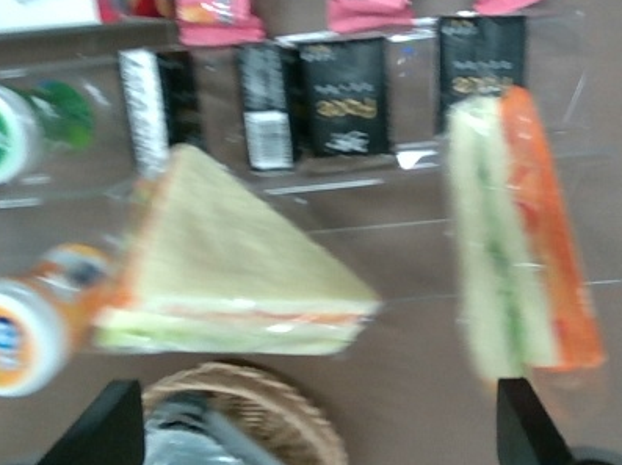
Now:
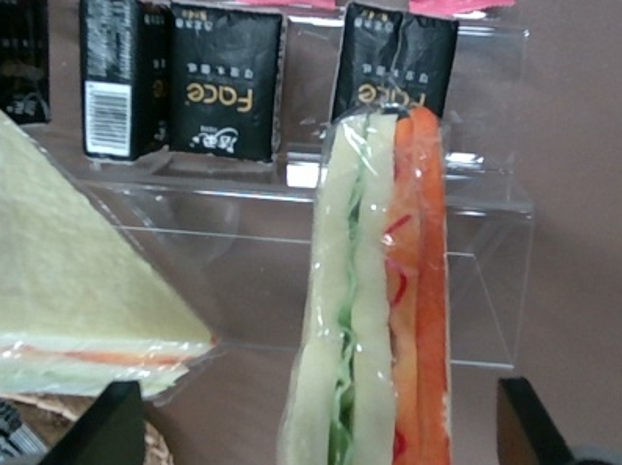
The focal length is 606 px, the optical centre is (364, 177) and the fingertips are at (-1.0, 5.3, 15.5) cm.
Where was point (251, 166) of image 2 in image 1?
[375, 160]
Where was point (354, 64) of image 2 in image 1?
[448, 64]
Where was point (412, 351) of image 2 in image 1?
[552, 261]
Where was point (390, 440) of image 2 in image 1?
[549, 324]
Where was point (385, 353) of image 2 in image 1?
[532, 265]
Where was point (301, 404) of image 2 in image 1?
[479, 309]
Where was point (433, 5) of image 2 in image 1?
[496, 5]
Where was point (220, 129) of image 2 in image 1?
[347, 133]
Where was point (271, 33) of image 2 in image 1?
[379, 51]
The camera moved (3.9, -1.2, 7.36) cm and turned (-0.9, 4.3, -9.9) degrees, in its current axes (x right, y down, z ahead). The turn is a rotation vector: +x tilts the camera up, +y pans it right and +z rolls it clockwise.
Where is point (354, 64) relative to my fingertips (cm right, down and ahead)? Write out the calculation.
Same point in image 1: (448, 64)
Lens distortion: small
Without the rotation = (448, 64) rotated by (0.9, -4.3, 9.9) degrees = (421, 67)
Disparity in x = 421 - 354 = 67 px
Pixels from centre = 421 - 364 = 57 px
Depth = (focal length * move right - pixels from centre * move ahead) / disparity = (606 * 3.9 - 57 * 7.36) / 67 = (2363.4 - 419.52) / 67 = 1943.88 / 67 = 29.0 cm
Right of the camera = (x - centre x) * depth / focal length = (354 - 364) * 29.0 / 606 = -0.5 cm
Down from the camera = (y - centre y) * depth / focal length = (64 - 177) * 29.0 / 606 = -5.4 cm
Offset = (right, down, depth) - fingertips = (-0.5, -5.4, 29.0) - (-1.0, 5.3, 15.5) = (0.5, -10.7, 13.5) cm
Between the fingers? no
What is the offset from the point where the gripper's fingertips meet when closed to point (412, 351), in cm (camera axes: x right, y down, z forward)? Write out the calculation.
Same point in image 1: (552, 261)
Lens distortion: small
Without the rotation = (552, 261) rotated by (0.9, -4.3, 9.9) degrees = (487, 276)
Disparity in x = 487 - 412 = 75 px
Pixels from centre = 487 - 364 = 123 px
Depth = (focal length * move right - pixels from centre * move ahead) / disparity = (606 * 3.9 - 123 * 7.36) / 75 = (2363.4 - 905.28) / 75 = 1458.12 / 75 = 19.4 cm
Right of the camera = (x - centre x) * depth / focal length = (412 - 364) * 19.4 / 606 = 1.5 cm
Down from the camera = (y - centre y) * depth / focal length = (351 - 177) * 19.4 / 606 = 5.6 cm
Offset = (right, down, depth) - fingertips = (1.5, 5.6, 19.4) - (-1.0, 5.3, 15.5) = (2.5, 0.3, 3.9) cm
Between the fingers? no
